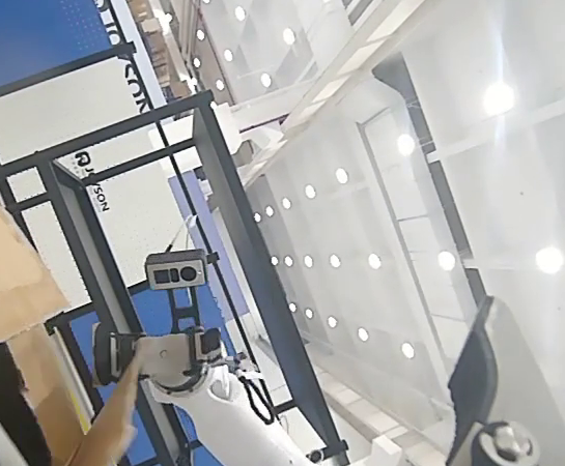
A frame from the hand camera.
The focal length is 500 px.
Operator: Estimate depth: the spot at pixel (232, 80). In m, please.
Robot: 6.784
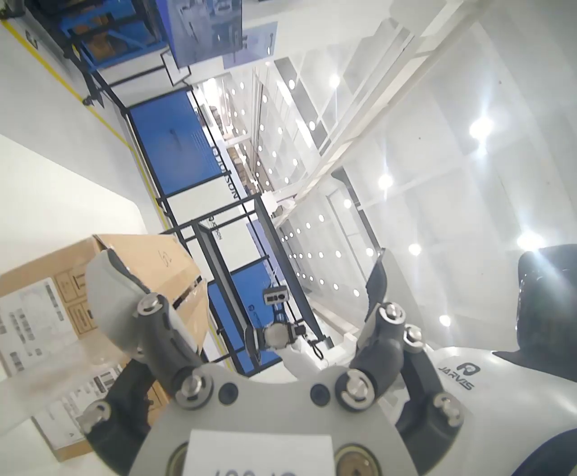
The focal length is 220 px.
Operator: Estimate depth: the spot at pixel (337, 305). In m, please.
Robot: 6.980
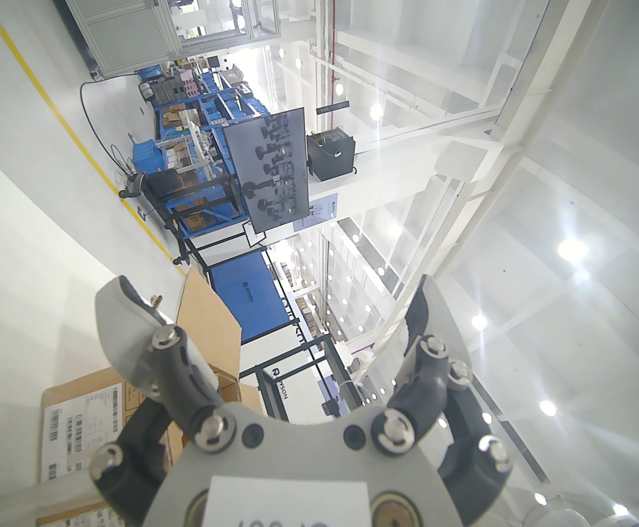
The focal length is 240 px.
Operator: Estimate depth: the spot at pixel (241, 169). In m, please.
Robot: 2.514
